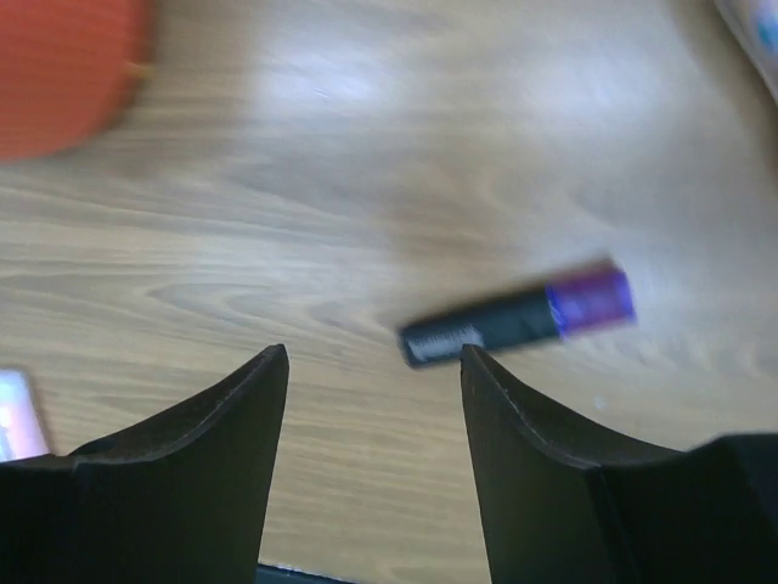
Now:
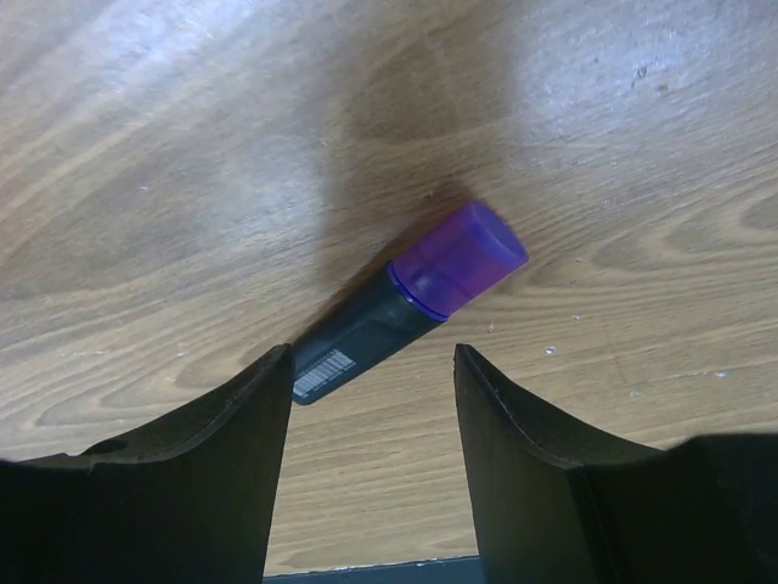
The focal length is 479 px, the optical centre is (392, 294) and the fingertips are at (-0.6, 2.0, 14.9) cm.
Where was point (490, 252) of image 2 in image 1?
[623, 305]
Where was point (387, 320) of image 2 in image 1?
[528, 321]
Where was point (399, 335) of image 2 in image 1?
[529, 335]
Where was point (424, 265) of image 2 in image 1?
[577, 296]
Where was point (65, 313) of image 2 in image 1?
[280, 217]
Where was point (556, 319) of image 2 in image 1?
[615, 381]
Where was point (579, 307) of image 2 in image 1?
[635, 379]
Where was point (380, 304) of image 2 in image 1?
[527, 308]
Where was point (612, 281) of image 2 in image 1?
[665, 370]
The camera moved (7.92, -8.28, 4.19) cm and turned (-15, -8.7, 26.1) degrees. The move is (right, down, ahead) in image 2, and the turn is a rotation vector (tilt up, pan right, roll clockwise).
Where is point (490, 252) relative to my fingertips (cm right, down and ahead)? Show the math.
Same point in image 1: (623, 305)
Lens distortion: small
Without the rotation = (623, 305) rotated by (15, 8.7, -26.1) degrees = (683, 37)
Parallax in y = 37 − 252 = -215 px
Pixels from centre = 37 − 294 = -257 px
Depth = (focal length × move down − pixels from centre × move ahead) ÷ parallax = (479 × (-8.28) − (-257) × 4.19) ÷ (-215) = (-3966.12 − (-1076.83)) ÷ (-215) = -2889.29 ÷ (-215) = 13.4 cm
Right of the camera = (x − centre x) × depth ÷ focal length = (490 − 392) × 13.4 ÷ 479 = 2.7 cm
Down from the camera = (y − centre y) × depth ÷ focal length = (252 − 294) × 13.4 ÷ 479 = -1.2 cm
From the fingertips = (right, down, depth) − fingertips = (2.7, -1.2, 13.4) − (-0.6, 2.0, 14.9) = (3.3, -3.2, -1.5) cm
Would the fingertips close on that exact spot? no
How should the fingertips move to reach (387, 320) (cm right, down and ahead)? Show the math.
Same point in image 1: (528, 321)
Lens distortion: small
Without the rotation = (528, 321) rotated by (15, 8.7, -26.1) degrees = (583, 109)
Parallax in y = 109 − 320 = -211 px
Pixels from centre = 109 − 294 = -185 px
Depth = (focal length × move down − pixels from centre × move ahead) ÷ parallax = (479 × (-8.28) − (-185) × 4.19) ÷ (-211) = (-3966.12 − (-775.15)) ÷ (-211) = -3190.97 ÷ (-211) = 15.1 cm
Right of the camera = (x − centre x) × depth ÷ focal length = (387 − 392) × 15.1 ÷ 479 = -0.2 cm
Down from the camera = (y − centre y) × depth ÷ focal length = (320 − 294) × 15.1 ÷ 479 = 0.8 cm
From the fingertips = (right, down, depth) − fingertips = (-0.2, 0.8, 15.1) − (-0.6, 2.0, 14.9) = (0.4, -1.2, 0.2) cm
Would the fingertips close on that exact spot? maybe
